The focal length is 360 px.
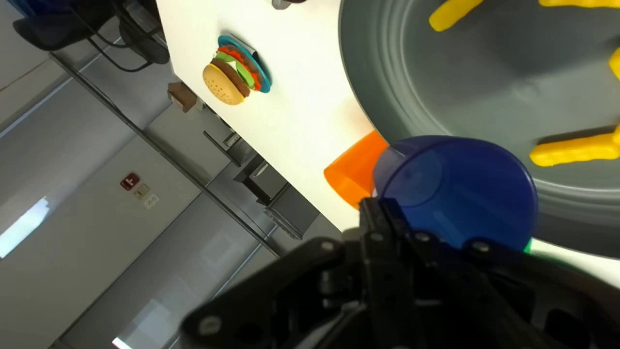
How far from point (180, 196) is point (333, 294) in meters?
3.161

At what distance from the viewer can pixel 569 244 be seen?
265mm

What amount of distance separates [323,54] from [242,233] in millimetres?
2978

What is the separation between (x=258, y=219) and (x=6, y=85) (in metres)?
2.128

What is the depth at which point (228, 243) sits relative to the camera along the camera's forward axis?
124.44 inches

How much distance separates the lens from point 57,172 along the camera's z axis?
9.179ft

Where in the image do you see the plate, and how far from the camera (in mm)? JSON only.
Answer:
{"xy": [484, 97], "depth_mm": 255}

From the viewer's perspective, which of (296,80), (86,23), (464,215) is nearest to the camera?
(464,215)

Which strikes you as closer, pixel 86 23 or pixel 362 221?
pixel 362 221

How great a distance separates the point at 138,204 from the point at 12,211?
0.862 m

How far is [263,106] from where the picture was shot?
609mm

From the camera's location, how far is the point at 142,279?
2.968m

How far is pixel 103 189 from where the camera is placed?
9.494 ft

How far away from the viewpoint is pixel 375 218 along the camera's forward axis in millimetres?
145

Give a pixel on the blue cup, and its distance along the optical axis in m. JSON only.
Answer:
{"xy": [489, 194], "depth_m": 0.188}

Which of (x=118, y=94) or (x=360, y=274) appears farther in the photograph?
(x=118, y=94)

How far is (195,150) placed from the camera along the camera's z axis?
3076mm

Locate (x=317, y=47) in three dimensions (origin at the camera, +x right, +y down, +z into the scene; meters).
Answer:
(0.006, -0.128, 0.356)

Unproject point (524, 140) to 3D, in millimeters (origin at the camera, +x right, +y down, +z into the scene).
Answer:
(155, -25, 260)
